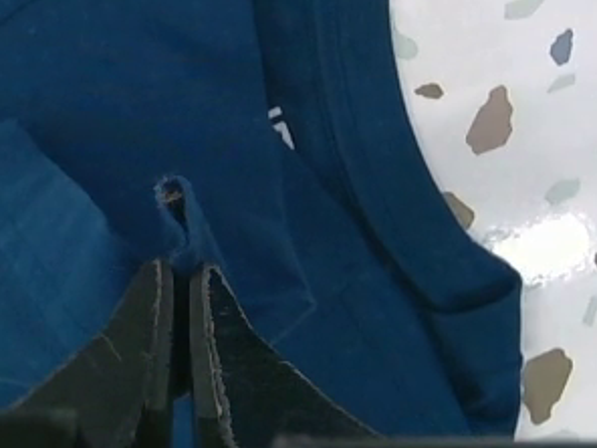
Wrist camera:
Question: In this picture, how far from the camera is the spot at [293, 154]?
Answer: approximately 26.1 cm

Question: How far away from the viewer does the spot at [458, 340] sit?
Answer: approximately 26.7 cm

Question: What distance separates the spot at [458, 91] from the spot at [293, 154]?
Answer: approximately 5.7 cm

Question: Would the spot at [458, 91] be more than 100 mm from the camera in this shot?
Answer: yes

